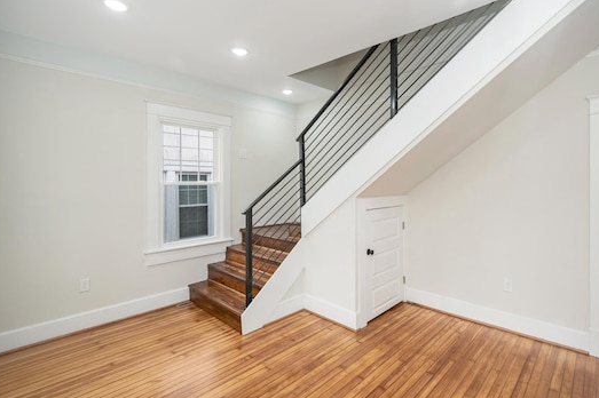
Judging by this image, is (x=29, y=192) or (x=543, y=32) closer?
(x=543, y=32)

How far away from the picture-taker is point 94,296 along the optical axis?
324 cm

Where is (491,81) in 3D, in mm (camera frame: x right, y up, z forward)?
(1398, 848, 2109)

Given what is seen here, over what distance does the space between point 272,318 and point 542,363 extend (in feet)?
8.01

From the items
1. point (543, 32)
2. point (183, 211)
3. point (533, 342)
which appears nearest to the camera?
point (543, 32)

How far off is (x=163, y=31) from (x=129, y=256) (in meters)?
2.32

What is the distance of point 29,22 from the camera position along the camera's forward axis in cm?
263

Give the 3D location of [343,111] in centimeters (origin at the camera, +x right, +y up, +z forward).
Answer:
(68, 133, 460)

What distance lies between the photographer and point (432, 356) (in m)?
2.47

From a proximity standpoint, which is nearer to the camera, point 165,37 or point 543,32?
point 543,32

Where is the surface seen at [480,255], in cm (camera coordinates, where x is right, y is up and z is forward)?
(191, -60, 304)

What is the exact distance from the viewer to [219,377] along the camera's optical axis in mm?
2322

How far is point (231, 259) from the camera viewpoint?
4003 millimetres

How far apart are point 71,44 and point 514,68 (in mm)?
3799

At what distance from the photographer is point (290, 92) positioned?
4.37 metres

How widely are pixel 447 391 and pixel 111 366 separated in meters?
2.61

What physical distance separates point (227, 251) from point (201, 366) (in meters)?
1.76

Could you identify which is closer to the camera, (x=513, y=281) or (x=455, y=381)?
(x=455, y=381)

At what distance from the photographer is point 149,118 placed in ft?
11.7

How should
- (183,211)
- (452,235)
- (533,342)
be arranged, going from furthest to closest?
(183,211) > (452,235) > (533,342)

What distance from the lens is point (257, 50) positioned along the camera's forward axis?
9.86 feet

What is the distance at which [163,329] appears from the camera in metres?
3.15

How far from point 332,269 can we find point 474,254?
1.52m
